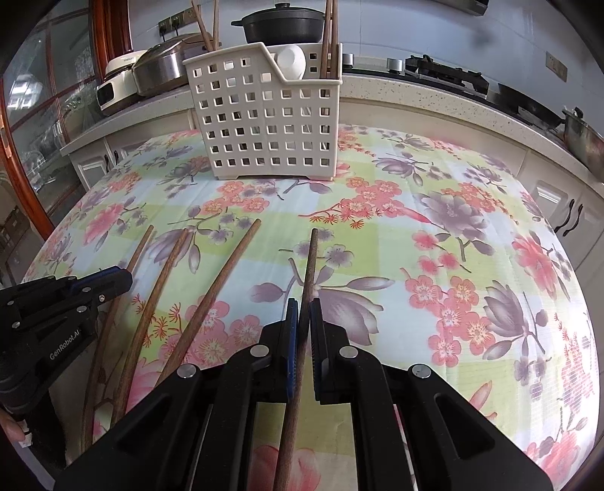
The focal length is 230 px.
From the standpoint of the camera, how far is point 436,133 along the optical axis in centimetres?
33.4

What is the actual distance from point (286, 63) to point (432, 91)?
0.829 ft

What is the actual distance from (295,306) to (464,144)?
0.437m

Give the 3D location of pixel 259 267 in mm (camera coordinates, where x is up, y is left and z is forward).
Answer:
(-13, 32, 166)

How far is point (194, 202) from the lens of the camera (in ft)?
0.747

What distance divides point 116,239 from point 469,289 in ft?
1.122

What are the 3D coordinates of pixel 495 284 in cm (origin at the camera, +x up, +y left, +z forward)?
(-2.9, -15.8, 14.2)

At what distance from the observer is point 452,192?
22.7 cm

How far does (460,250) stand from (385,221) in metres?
0.073

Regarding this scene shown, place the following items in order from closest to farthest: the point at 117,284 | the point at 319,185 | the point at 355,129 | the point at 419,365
the point at 419,365, the point at 117,284, the point at 319,185, the point at 355,129

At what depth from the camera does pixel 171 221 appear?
209 mm

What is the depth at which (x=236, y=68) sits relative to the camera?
15.3cm

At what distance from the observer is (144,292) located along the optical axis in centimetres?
15.3

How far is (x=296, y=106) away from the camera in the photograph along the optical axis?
0.589 feet

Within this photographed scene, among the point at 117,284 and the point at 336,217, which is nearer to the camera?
the point at 117,284

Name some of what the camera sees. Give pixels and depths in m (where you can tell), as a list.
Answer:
- black pot (281,25)
- white spoon (289,62): 0.177 m

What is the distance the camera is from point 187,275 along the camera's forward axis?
16.4 cm

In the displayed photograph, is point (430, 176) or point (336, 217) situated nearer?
point (336, 217)
